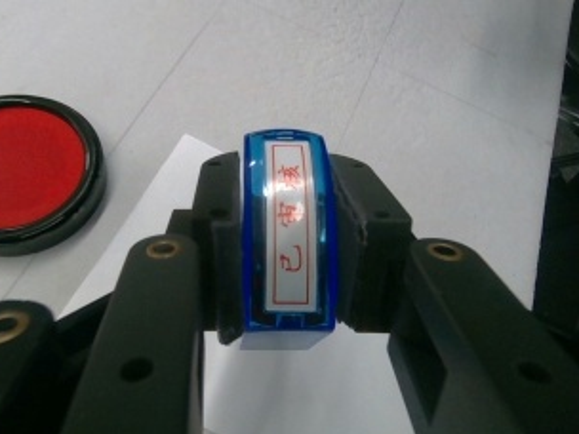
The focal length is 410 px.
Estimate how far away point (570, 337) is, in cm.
6.8
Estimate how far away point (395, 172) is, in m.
0.20
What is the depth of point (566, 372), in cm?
5.3
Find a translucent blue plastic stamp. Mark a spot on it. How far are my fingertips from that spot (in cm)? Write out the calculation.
Where the fingertips would meet: pixel (271, 210), depth ~ 10.8 cm
Translucent blue plastic stamp: pixel (288, 216), depth ~ 8.6 cm
Ahead = object depth - fingertip depth = 8.6 - 10.8 = -2.2 cm
Right of the fingertips ~ 0.3 cm
Down from the fingertips ~ 0.2 cm
Total distance = sqrt(ahead**2 + right**2 + down**2) = sqrt((-2.2)**2 + 0.3**2 + 0.2**2) = 2.2 cm
